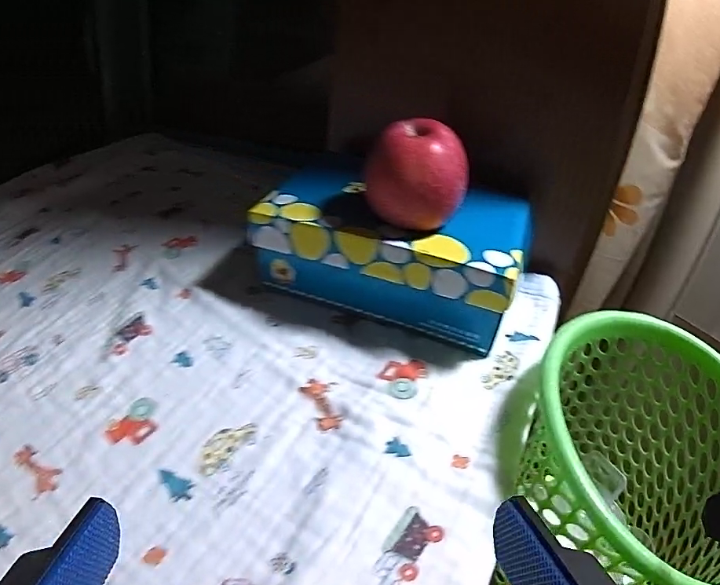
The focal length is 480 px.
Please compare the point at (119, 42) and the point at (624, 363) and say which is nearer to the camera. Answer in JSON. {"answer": "point at (624, 363)"}
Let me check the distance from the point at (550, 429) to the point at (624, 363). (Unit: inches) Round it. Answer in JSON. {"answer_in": 7}
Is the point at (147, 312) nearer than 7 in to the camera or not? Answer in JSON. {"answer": false}
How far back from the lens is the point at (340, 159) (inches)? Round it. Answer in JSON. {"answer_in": 20}
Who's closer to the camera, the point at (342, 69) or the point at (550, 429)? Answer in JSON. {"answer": "point at (550, 429)"}
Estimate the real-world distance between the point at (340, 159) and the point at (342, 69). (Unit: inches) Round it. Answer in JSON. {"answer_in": 4}
